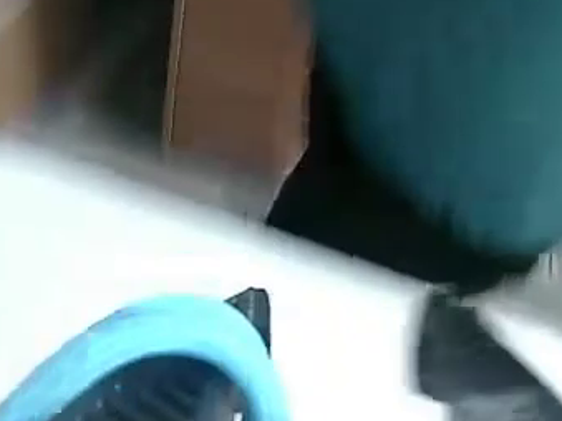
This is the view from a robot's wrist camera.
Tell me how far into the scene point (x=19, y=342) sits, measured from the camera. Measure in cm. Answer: 35.6 cm
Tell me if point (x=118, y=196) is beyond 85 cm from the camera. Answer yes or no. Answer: no
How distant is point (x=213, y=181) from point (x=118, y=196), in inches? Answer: 43.1 in
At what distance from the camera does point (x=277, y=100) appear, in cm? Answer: 134.0 cm
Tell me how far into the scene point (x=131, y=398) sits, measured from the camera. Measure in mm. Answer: 105 mm
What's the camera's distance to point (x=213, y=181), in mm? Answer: 1524 mm
